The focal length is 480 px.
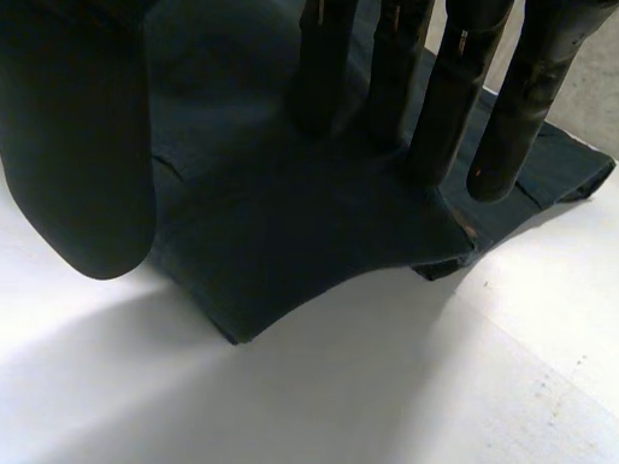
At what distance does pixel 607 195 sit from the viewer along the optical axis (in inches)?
19.17

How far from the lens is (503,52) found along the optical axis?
0.665 metres

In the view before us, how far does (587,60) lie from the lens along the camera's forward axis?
0.606m

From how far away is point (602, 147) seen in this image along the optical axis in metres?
0.616

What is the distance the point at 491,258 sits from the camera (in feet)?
1.123

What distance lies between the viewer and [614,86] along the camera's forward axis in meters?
0.593
